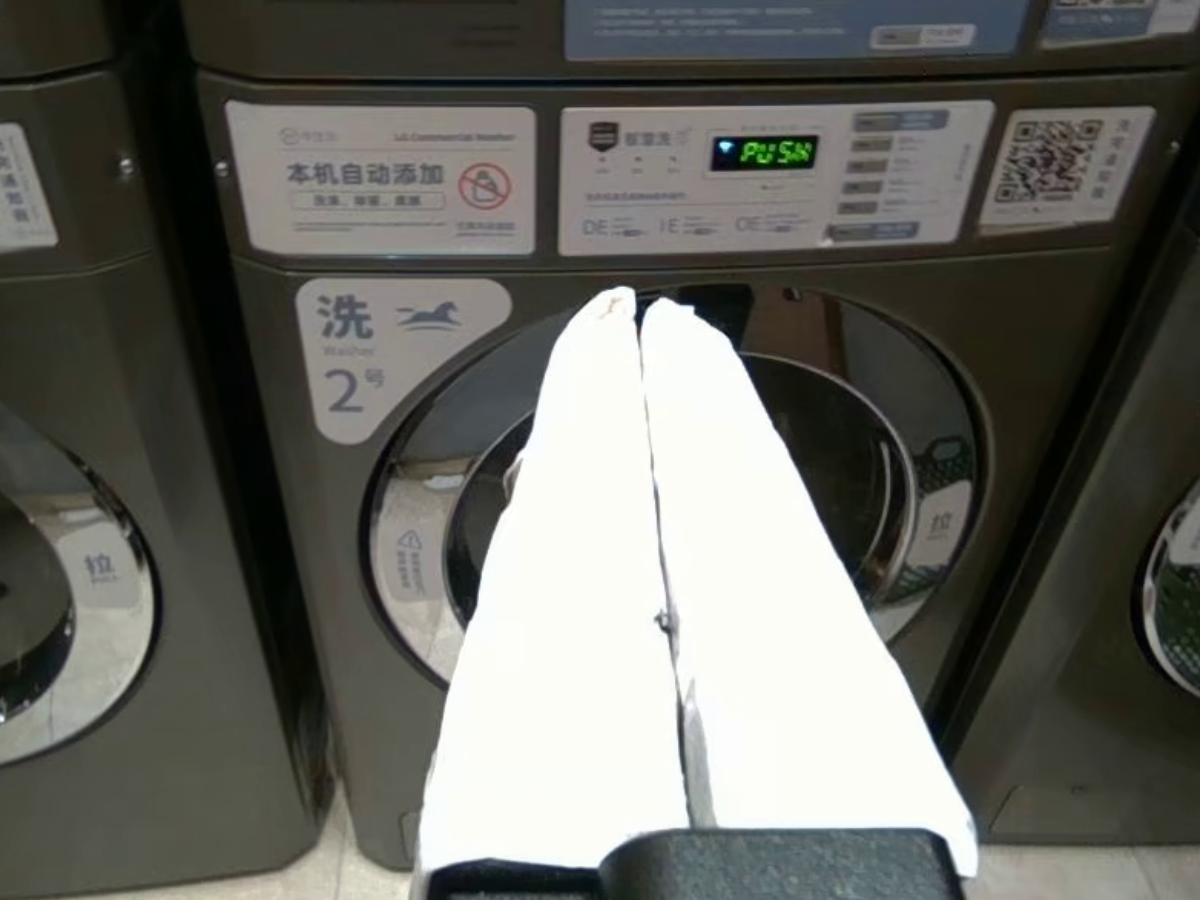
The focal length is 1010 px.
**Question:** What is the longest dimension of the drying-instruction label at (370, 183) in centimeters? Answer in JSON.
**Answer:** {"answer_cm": 18.9}

